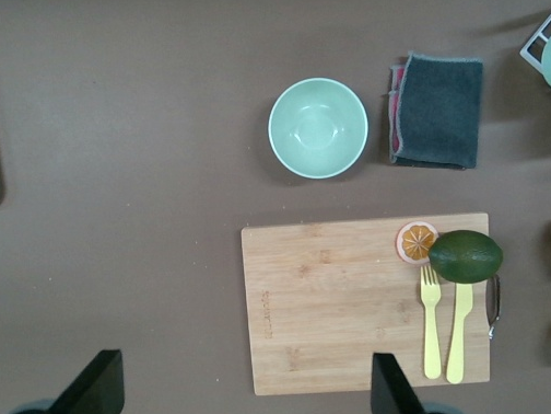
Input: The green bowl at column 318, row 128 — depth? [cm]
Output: about 55.1 cm
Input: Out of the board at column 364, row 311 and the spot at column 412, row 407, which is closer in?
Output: the spot at column 412, row 407
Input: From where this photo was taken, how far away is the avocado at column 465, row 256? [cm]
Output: about 50.0 cm
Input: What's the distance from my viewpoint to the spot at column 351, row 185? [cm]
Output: about 56.8 cm
